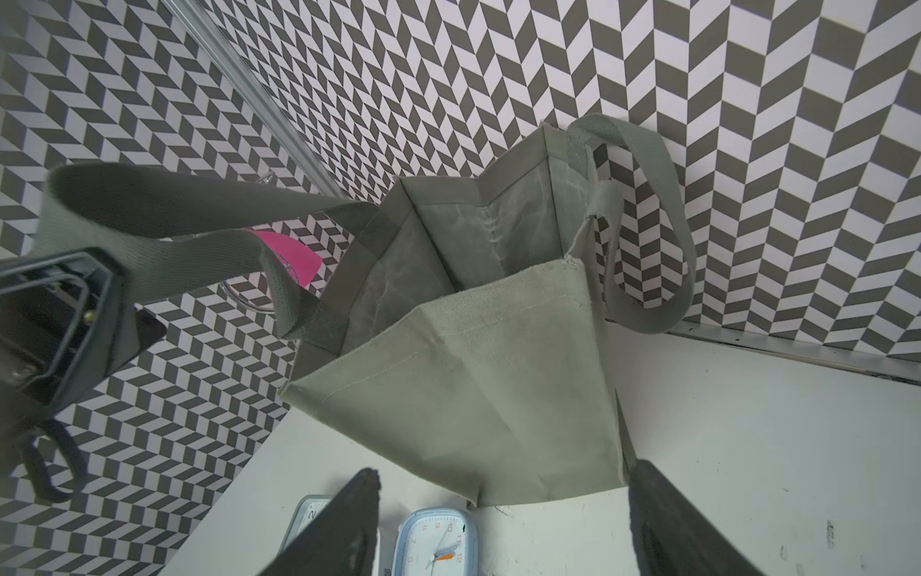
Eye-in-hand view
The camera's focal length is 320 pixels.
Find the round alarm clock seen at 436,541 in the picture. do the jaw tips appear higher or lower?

higher

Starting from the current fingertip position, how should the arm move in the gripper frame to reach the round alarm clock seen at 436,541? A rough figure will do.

left 43 mm, down 318 mm, forward 154 mm

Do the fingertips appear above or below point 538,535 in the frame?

above

